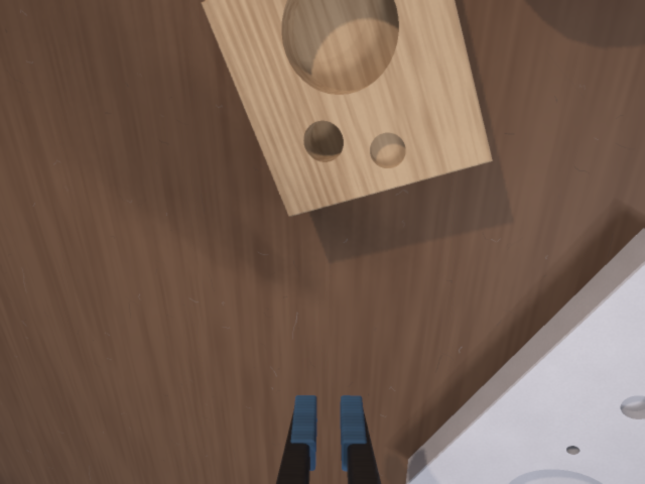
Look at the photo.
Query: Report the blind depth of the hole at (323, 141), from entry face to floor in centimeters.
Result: approx. 1 cm
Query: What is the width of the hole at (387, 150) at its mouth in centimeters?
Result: approx. 1 cm
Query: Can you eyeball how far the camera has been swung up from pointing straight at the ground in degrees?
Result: approx. 29°
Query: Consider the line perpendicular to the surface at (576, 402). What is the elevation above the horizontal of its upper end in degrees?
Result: approx. 90°
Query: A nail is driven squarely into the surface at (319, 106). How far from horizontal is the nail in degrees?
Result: approx. 90°
